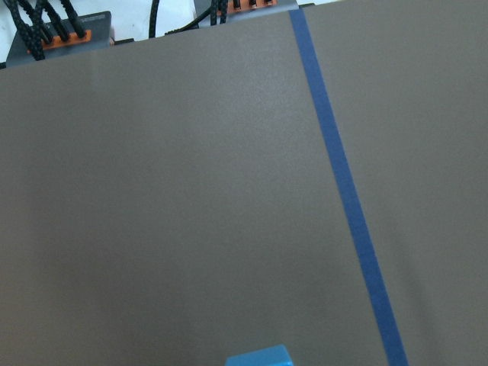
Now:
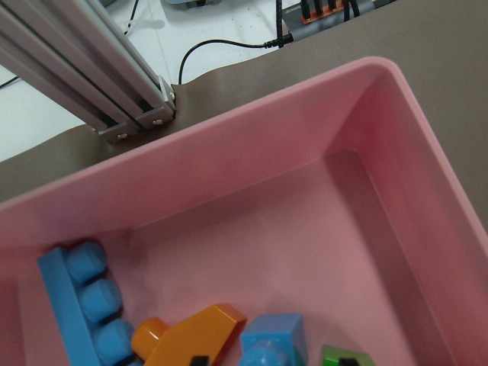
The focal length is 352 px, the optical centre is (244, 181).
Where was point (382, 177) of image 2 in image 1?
out of view
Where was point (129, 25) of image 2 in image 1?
out of view
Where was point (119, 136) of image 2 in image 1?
out of view
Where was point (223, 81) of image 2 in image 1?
out of view
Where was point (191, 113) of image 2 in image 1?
out of view
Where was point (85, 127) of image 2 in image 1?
out of view
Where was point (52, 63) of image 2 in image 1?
out of view
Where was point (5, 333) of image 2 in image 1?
out of view
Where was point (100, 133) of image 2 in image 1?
out of view
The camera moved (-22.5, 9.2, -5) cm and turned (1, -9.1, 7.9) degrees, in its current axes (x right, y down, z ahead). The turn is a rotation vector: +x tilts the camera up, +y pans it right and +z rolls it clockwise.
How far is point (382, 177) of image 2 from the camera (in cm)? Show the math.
In image 1: out of view, so can't triangulate
Estimated depth ≈ 24.5 cm
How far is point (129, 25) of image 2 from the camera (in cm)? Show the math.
In image 1: out of view, so can't triangulate
Estimated depth ≈ 49.4 cm
